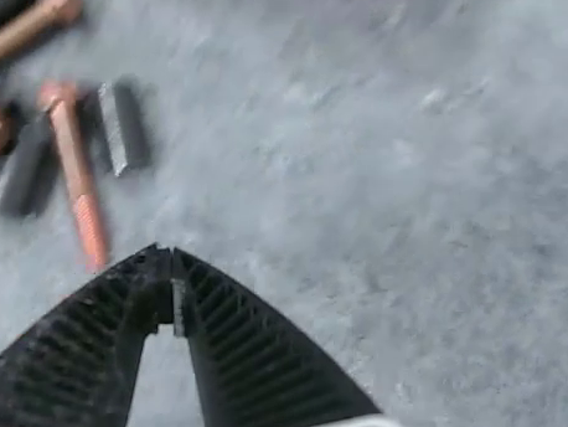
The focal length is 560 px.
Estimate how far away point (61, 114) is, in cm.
20.1
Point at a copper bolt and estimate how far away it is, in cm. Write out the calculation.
Location: (58, 96)
Endpoints: (55, 82), (90, 267)
Size in the image = sqrt((90 - 55)^2 + (267 - 82)^2) = 188 px
Real size: about 7.0 cm
Distance from the camera = focal length * real size / size in the image = 560 * 7.0 / 188 = 20.9 cm
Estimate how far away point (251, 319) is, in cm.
11.0
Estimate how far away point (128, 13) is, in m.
0.211
